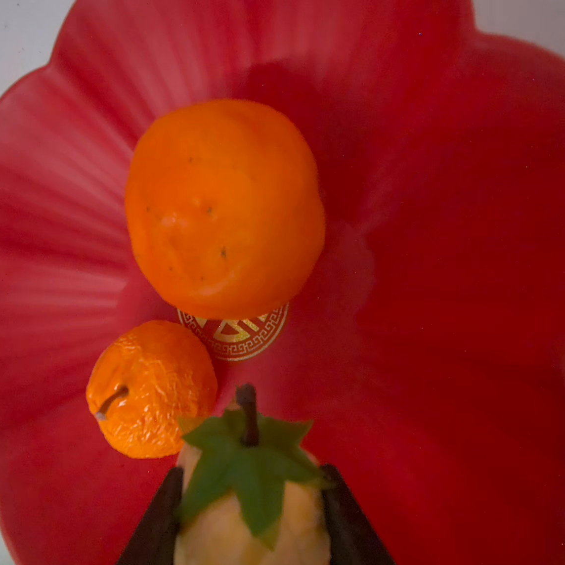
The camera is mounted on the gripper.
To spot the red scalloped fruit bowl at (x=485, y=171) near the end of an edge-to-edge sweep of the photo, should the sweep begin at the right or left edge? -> left
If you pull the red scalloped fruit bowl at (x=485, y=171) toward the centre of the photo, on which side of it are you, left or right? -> left
